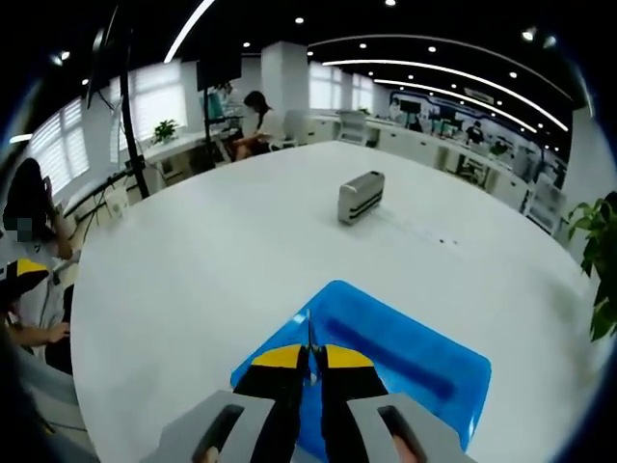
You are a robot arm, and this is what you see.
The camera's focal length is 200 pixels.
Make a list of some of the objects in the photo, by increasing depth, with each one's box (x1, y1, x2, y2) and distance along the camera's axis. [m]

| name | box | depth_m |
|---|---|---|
| blue plastic tray | [230, 281, 491, 462] | 0.128 |
| silver metal box | [338, 171, 385, 225] | 0.311 |
| green potted plant | [151, 120, 177, 145] | 1.913 |
| white cabinet | [377, 128, 437, 167] | 2.036 |
| office chair | [337, 111, 368, 146] | 2.420 |
| white cabinet | [307, 119, 338, 144] | 2.837 |
| computer monitor | [440, 106, 456, 121] | 3.361 |
| computer monitor | [400, 99, 421, 114] | 3.829 |

